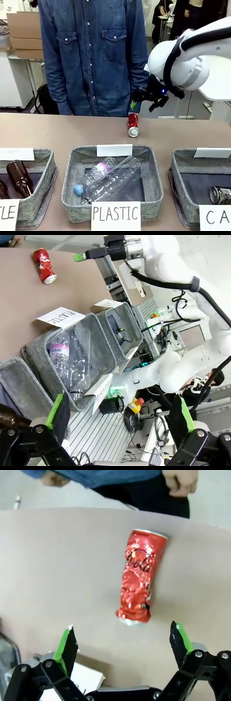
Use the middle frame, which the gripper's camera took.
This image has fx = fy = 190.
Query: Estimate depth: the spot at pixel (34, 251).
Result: Looks like 51.6 cm.
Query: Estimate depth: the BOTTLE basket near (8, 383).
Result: Looks like 38.8 cm.
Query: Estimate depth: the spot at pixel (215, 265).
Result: Looks like 238.6 cm.
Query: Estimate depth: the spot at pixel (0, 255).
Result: Looks like 42.2 cm.
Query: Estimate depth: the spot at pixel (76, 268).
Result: Looks like 77.6 cm.
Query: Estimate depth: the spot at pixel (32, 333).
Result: Looks like 49.8 cm.
